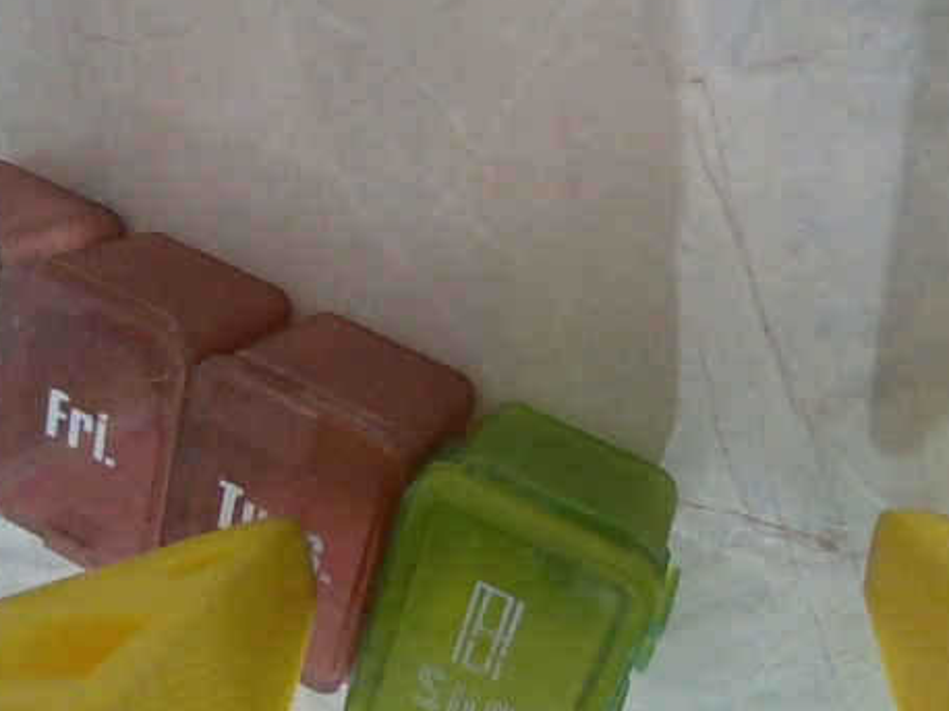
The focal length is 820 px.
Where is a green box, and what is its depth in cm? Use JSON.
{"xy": [529, 585], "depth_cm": 8.3}
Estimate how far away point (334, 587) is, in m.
0.092
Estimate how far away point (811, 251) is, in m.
0.091
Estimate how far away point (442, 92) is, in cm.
9.9
